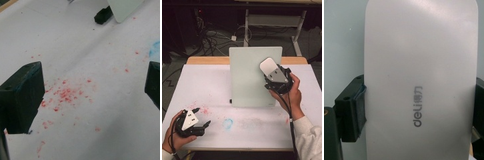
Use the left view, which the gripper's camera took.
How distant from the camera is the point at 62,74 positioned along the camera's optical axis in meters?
0.191

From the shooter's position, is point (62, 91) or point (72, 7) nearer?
point (62, 91)

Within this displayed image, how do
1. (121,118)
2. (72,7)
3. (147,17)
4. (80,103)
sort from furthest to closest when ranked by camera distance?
(72,7) > (147,17) > (80,103) > (121,118)

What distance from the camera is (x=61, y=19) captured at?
26.7 cm

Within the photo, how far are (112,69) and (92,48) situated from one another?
0.156ft

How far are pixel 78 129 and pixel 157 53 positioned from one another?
0.414 ft

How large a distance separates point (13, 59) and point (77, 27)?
116 millimetres

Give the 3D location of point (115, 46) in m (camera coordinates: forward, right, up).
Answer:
(0.192, 0.047, 0.045)

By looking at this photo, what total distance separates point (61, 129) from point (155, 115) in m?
0.093

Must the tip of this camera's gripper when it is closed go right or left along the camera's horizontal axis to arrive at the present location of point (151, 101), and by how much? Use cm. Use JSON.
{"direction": "right", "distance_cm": 6.0}

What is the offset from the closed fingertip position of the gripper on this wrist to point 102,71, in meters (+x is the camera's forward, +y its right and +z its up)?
(0.068, 0.017, 0.006)

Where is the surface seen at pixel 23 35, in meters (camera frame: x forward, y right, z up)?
(0.274, -0.104, 0.084)

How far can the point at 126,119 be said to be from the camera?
0.444ft

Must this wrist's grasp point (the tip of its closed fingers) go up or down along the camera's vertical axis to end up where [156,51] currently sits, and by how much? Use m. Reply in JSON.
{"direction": "up", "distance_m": 0.030}

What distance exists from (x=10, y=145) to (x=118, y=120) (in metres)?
0.116

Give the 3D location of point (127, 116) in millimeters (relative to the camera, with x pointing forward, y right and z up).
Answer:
(137, 46, -35)

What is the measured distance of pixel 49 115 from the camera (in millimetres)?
162

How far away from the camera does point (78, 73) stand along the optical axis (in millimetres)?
184

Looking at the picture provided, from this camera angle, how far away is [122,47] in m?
0.187

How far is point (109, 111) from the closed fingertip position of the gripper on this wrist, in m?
0.056

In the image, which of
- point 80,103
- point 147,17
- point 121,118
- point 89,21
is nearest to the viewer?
point 121,118

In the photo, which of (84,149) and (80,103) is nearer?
(84,149)

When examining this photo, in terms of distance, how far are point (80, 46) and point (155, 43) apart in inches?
3.91

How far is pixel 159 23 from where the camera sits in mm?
192

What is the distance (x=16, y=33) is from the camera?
0.285 metres

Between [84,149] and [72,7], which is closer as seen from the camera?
[84,149]

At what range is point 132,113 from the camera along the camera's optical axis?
13.7cm
